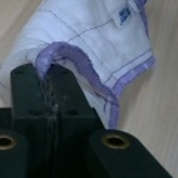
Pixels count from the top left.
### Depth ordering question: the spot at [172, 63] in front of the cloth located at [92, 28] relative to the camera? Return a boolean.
False

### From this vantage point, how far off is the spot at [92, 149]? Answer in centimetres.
7.2

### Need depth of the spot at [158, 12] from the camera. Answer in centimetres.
32.3

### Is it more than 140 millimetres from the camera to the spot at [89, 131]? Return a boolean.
False

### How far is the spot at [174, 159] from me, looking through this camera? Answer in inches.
9.5

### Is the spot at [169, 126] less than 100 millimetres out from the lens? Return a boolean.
False

